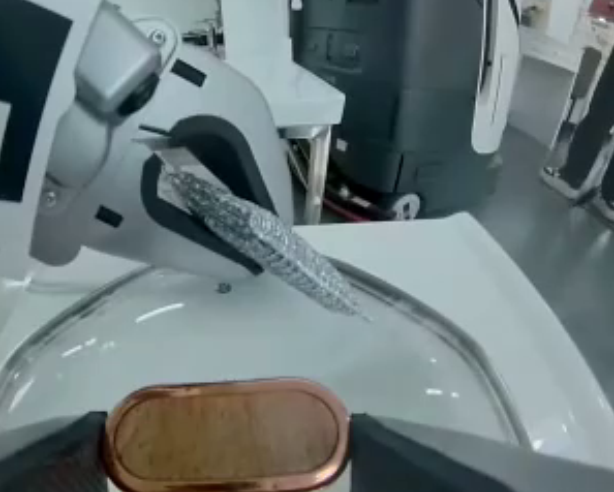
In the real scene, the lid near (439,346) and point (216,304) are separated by 15.4 cm, point to point.
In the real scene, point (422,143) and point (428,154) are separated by 5.1 cm, point to point.
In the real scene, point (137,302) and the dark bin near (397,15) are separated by 92.9 cm, point to point.
